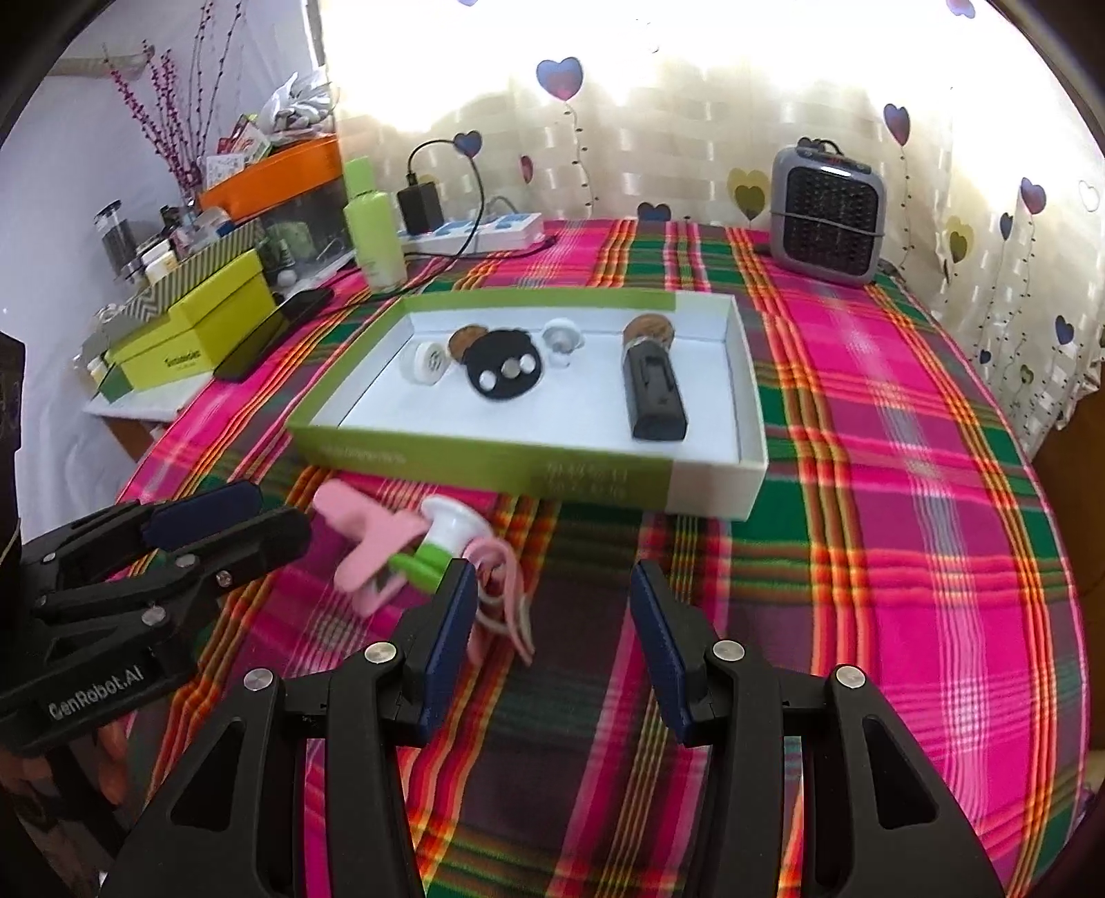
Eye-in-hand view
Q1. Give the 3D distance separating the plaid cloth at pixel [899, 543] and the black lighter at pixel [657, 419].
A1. 135mm

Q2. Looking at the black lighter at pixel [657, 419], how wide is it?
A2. 27mm

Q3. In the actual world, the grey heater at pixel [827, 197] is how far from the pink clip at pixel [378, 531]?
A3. 435mm

